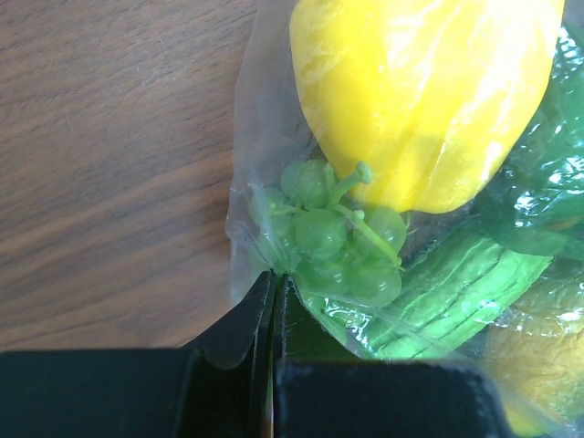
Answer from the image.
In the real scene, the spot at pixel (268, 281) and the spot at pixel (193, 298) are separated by 7.9 cm, point to point.
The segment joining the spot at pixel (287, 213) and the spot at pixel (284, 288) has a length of 2.8 cm.
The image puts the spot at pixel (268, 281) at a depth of 12.9 cm.
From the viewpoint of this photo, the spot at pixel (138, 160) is 16.1 cm away.
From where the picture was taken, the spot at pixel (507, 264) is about 15.3 cm away.
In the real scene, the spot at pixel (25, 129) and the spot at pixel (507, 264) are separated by 21.5 cm, point to point.
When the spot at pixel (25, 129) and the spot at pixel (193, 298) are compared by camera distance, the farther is the spot at pixel (193, 298).
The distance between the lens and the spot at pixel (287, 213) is 13.2 cm.
